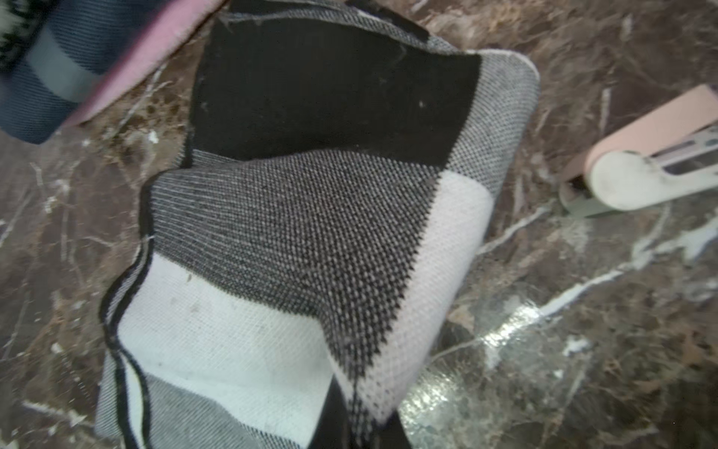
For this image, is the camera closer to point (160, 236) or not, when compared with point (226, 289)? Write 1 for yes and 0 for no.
0

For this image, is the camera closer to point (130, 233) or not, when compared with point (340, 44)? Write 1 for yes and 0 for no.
0

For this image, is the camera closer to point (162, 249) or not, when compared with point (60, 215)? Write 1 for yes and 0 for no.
1

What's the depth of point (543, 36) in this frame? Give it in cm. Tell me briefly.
15 cm or so.

